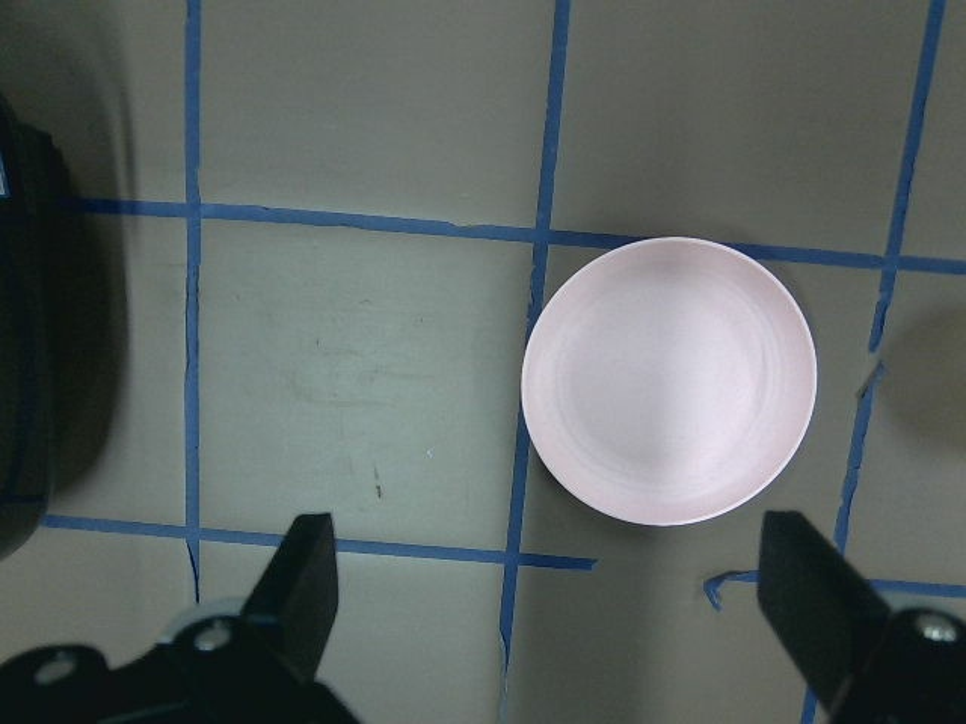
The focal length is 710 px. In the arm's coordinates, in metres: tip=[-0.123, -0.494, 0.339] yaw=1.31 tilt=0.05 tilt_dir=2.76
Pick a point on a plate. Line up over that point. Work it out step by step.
Plate: pixel (669, 380)
Spot straight below the gripper: (520, 340)
Gap right in the image ≈ 0.104 m
Gap up in the image ≈ -0.030 m
Image right, in the arm's axes = (cos(yaw), sin(yaw)) = (cos(1.31), sin(1.31)) = (0.258, 0.966)
Image up, in the arm's axes = (-sin(yaw), cos(yaw)) = (-0.966, 0.258)
Move = gap right × image right + gap up × image up = 0.104 × (0.258, 0.966) + (-0.030) × (-0.966, 0.258) = (0.056, 0.093) m
New position = tip + move = (-0.123, -0.494) + (0.056, 0.093) = (-0.067, -0.401) m
Distance to move = √(0.056² + 0.093²) = 0.109 m
Already lined up (within 0.02 m)? 0.109 ≥ 0.02, so no
